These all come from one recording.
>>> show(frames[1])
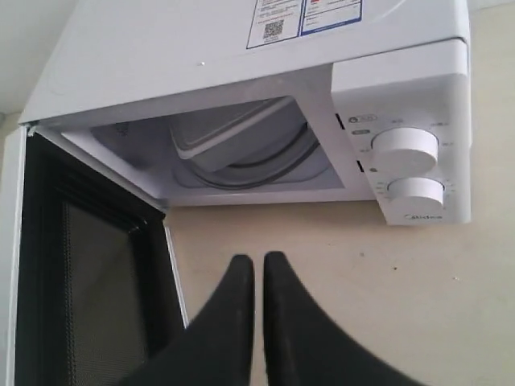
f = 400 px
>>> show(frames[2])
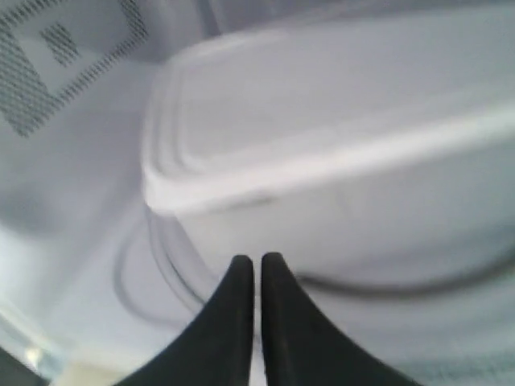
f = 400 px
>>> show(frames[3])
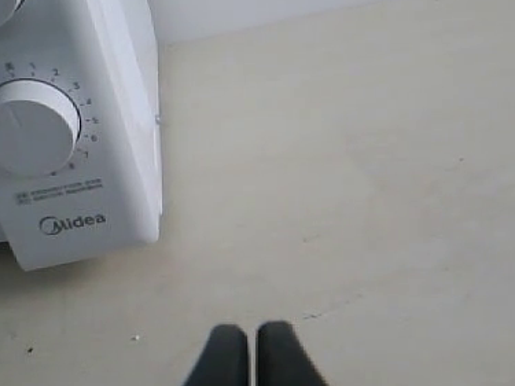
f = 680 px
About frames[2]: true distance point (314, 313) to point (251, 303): 16 millimetres
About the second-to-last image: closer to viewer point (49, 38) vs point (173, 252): point (173, 252)
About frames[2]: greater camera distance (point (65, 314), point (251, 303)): point (65, 314)
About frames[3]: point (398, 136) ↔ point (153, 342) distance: 235 millimetres
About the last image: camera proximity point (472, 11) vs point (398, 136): point (398, 136)
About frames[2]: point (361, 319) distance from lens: 150 millimetres
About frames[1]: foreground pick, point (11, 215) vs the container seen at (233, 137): point (11, 215)
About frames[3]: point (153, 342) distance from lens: 362 millimetres
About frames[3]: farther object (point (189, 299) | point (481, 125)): point (481, 125)
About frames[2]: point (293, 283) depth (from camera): 95 millimetres
